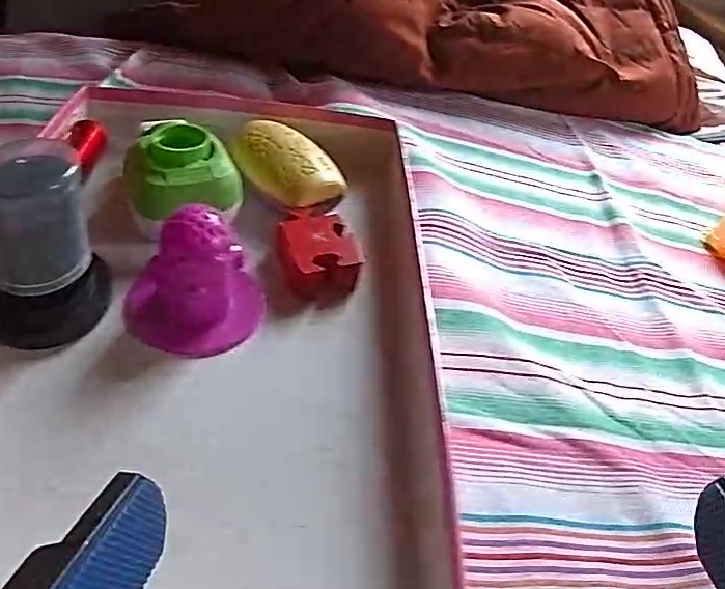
measured depth of the purple toy at pixel x=196, y=282	233 mm
estimated depth of the pink-walled box tray at pixel x=365, y=465	214 mm
camera depth of the dark jar at pixel x=35, y=241	206 mm
depth at point x=173, y=16	448 mm
the red block at pixel x=317, y=253 depth value	273 mm
camera depth of point x=114, y=386	220 mm
farther from viewpoint point x=303, y=409 vs point x=486, y=159	point x=486, y=159
point x=706, y=76 camera distance	668 mm
